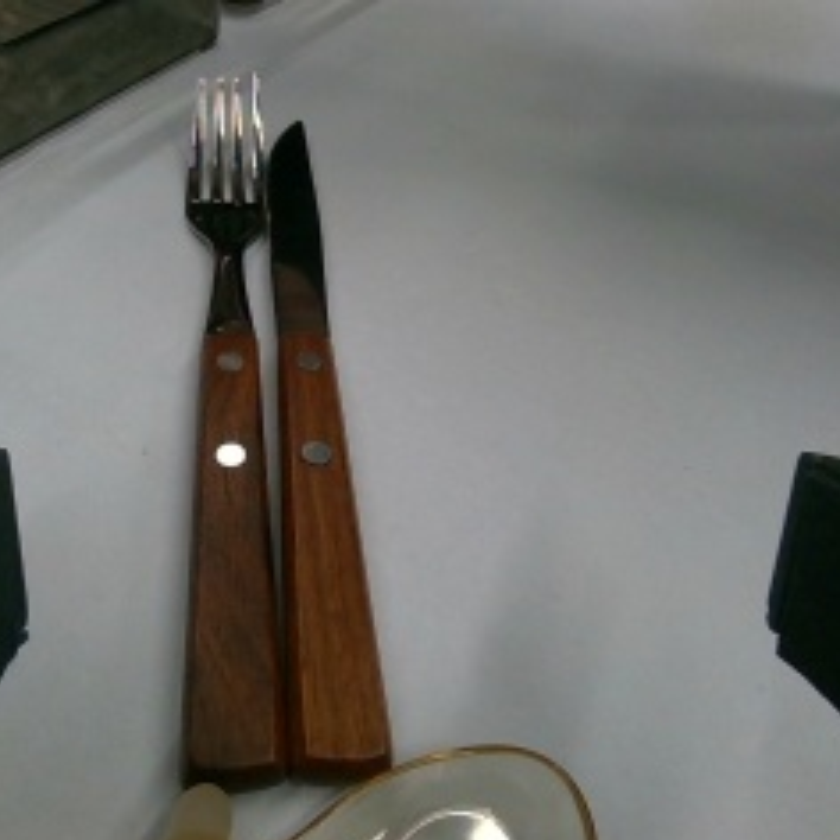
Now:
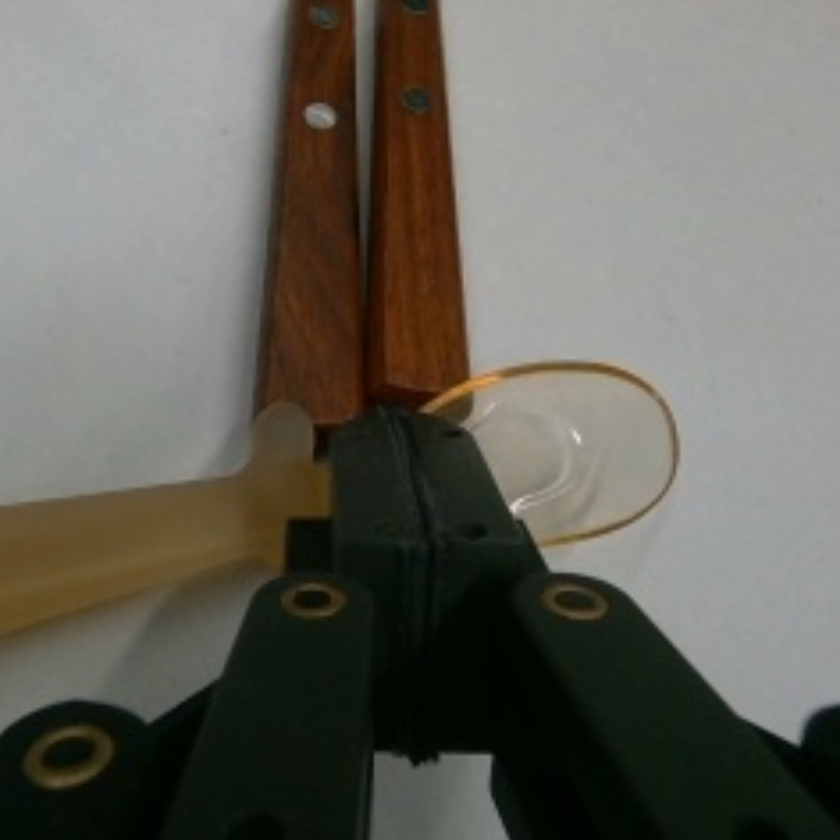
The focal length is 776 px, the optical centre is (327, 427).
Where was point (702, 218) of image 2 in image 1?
[579, 496]
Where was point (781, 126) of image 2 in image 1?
[642, 404]
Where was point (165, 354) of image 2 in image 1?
[82, 672]
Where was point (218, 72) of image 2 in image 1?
[142, 400]
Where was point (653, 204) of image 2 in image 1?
[533, 487]
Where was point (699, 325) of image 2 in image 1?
[583, 600]
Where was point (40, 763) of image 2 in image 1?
on the gripper
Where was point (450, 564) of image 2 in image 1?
out of view
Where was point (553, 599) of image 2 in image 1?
on the gripper
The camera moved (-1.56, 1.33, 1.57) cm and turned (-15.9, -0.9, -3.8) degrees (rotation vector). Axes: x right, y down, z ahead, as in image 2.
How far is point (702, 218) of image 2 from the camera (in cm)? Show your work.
Same point in image 1: (579, 496)
Lens distortion: small
Corrected for the turn = (579, 496) rotated by (15.9, 0.9, 3.8) degrees = (598, 296)
Parallax in x = 598 - 702 = -104 px
Pixels from centre = 598 - 327 = 271 px
Depth = (focal length · move right - pixels from centre · move ahead) / parallax = (776 · (-1.56) - 271 · 1.57) / (-104) = (-1210.56 - 425.47) / (-104) = -1636.03 / (-104) = 15.7 cm
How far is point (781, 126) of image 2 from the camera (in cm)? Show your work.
Same point in image 1: (642, 404)
Lens distortion: small
Corrected for the turn = (642, 404) rotated by (15.9, 0.9, 3.8) degrees = (679, 203)
Parallax in x = 679 - 781 = -102 px
Pixels from centre = 679 - 327 = 352 px
Depth = (focal length · move right - pixels from centre · move ahead) / parallax = (776 · (-1.56) - 352 · 1.57) / (-102) = (-1210.56 - 552.64) / (-102) = -1763.2 / (-102) = 17.3 cm
